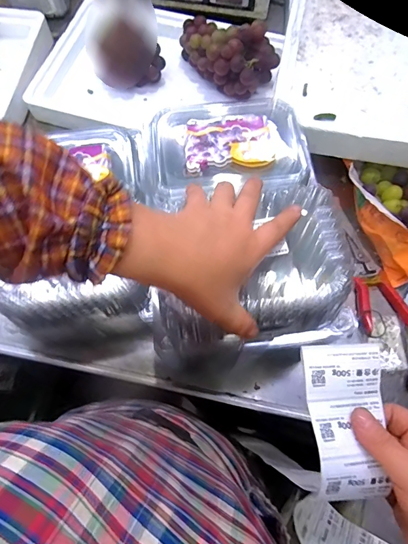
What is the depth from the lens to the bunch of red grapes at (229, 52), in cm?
66.1
